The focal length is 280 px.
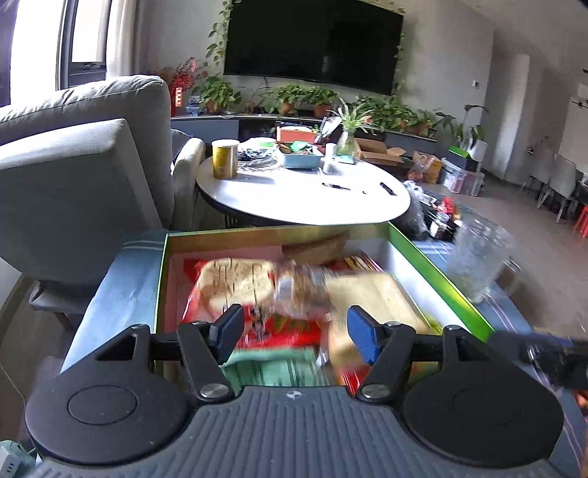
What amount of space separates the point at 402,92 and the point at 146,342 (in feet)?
9.70

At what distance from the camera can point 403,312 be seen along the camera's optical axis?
19.7 centimetres

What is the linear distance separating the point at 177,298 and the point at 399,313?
0.663 ft

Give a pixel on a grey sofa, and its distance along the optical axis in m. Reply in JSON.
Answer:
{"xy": [74, 177], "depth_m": 0.301}

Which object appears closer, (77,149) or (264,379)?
(264,379)

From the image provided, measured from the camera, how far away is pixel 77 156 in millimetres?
276

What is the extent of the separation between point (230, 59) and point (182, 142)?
69.36 inches

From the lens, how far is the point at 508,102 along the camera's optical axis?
8.721 ft

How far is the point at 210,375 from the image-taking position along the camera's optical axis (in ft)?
0.22

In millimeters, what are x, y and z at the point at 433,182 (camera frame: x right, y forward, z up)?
(1381, 2417, 624)

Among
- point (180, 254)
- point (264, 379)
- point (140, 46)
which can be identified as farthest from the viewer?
point (140, 46)

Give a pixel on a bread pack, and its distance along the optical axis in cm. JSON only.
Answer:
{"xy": [239, 283], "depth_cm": 24.2}

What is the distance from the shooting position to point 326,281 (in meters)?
0.23

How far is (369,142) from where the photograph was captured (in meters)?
2.28

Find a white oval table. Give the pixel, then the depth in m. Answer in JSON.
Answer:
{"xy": [305, 195], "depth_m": 0.786}

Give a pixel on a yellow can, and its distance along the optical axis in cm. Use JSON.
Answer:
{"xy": [225, 159], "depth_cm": 80.6}

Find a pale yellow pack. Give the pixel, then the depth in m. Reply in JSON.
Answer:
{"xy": [368, 298], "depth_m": 0.219}

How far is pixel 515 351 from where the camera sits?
11.0cm

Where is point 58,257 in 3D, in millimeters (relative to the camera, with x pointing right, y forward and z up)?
(-546, 468, -29)

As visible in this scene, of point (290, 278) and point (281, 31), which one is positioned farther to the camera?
point (281, 31)

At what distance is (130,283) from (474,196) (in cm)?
303.7

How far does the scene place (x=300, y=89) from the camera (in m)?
2.05

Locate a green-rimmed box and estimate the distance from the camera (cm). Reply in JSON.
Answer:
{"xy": [437, 272], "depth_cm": 26.2}
